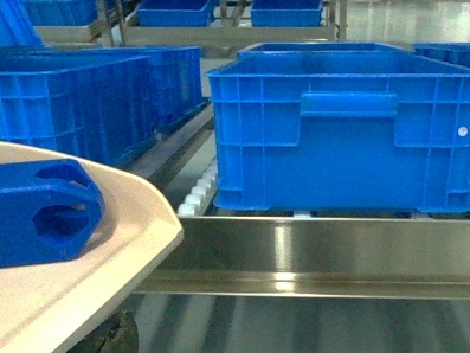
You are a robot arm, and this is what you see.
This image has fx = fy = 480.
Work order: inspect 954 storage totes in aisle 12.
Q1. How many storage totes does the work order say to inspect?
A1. The work order says to inspect 954 storage totes.

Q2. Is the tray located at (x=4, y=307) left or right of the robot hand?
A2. Left.

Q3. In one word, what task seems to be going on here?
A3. Sorting

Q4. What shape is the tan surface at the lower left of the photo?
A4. It is a flat shape with a rounded corner on its right side.

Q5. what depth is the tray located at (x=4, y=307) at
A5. ~240 mm.

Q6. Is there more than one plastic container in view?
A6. Yes, there are several.

